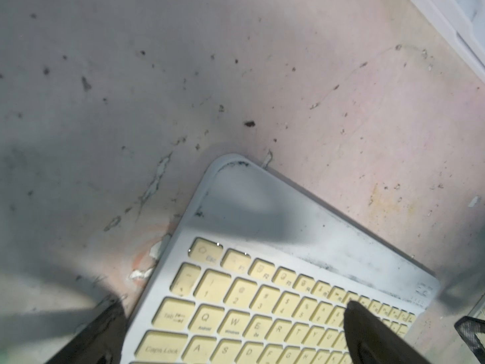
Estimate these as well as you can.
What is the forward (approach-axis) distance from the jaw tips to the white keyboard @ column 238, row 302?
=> 0.015 m
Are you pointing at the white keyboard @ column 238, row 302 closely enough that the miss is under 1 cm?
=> no
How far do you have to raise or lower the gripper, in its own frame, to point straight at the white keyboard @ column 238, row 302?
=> down: 0.020 m
